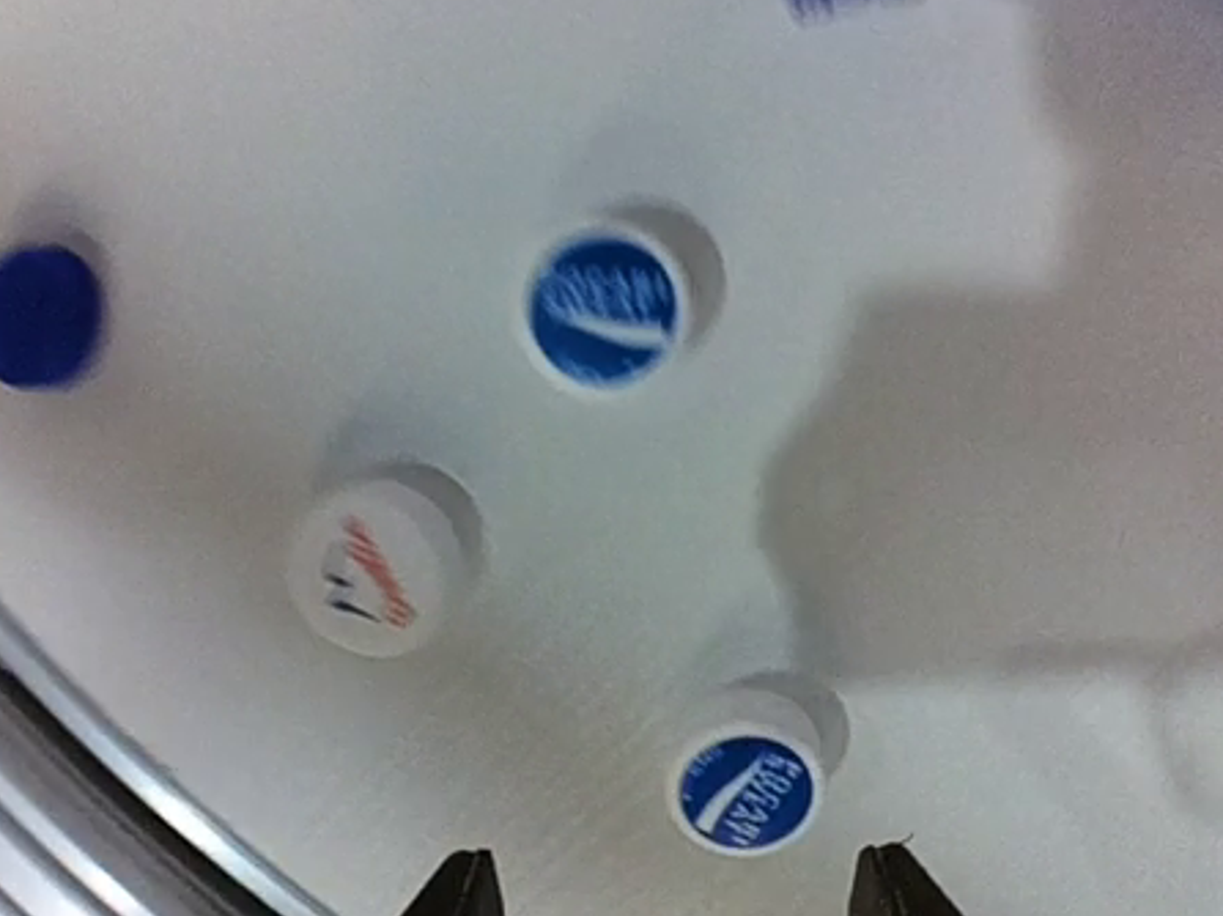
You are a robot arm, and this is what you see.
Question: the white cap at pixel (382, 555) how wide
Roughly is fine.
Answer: 3cm.

